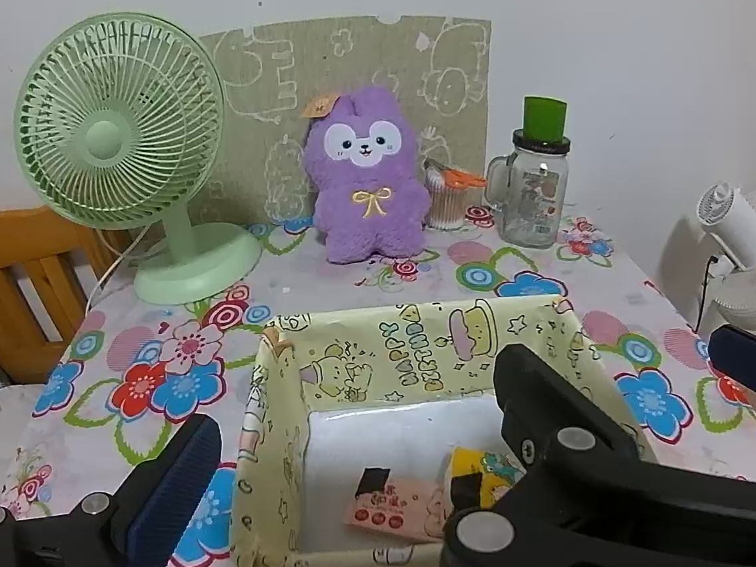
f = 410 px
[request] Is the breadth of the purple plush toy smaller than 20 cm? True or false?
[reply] true
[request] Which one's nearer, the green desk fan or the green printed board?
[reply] the green desk fan
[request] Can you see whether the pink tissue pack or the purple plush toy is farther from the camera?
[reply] the purple plush toy
